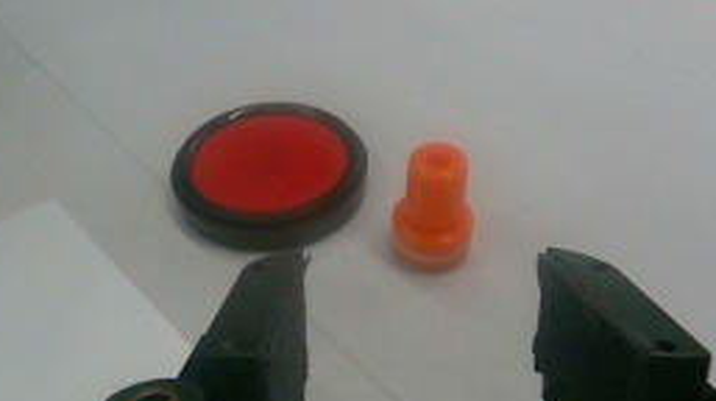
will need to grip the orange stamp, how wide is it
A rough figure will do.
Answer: 1 inch
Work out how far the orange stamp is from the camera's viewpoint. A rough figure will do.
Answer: 7 inches
